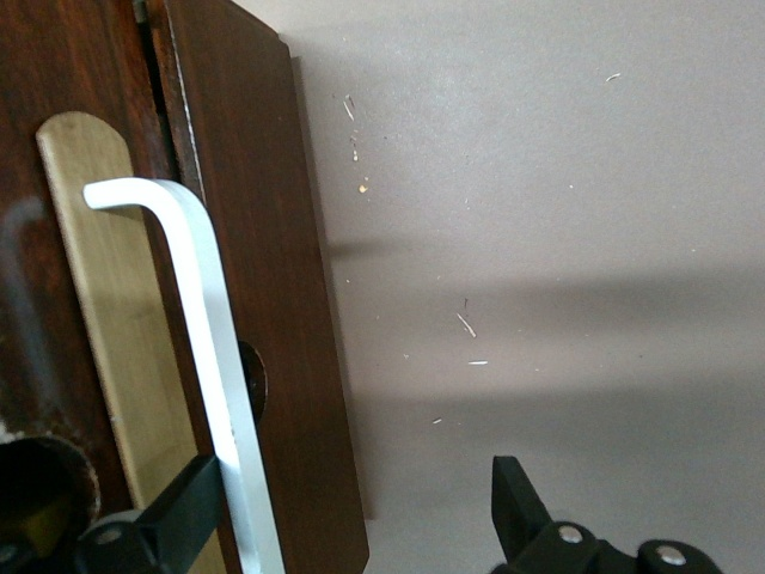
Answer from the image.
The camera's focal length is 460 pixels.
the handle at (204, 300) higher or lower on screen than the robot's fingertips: higher
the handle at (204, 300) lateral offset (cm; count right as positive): -4.1
